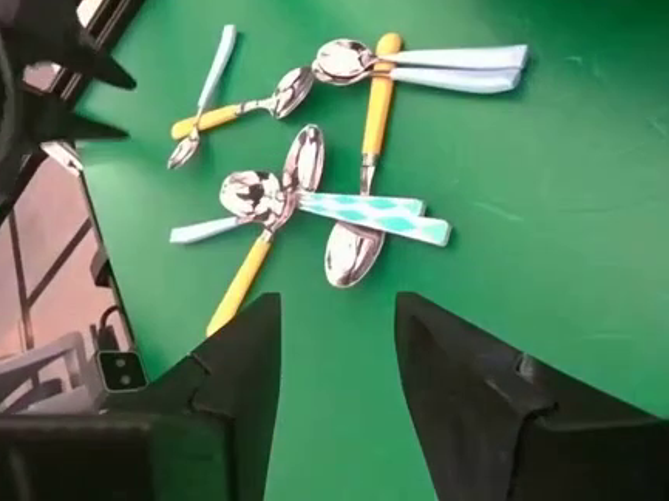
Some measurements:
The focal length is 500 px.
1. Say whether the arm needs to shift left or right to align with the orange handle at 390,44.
right
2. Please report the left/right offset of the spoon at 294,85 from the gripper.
left: 0.3 in
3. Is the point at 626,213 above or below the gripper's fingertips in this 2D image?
above
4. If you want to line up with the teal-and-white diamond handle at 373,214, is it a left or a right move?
right
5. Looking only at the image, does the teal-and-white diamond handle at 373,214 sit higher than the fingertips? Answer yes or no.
yes
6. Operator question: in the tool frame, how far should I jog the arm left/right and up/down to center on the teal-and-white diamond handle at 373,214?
right: 1.7 in and down: 2.0 in
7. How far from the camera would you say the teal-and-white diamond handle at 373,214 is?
12.9 in
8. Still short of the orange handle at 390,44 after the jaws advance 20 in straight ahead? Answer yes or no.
no
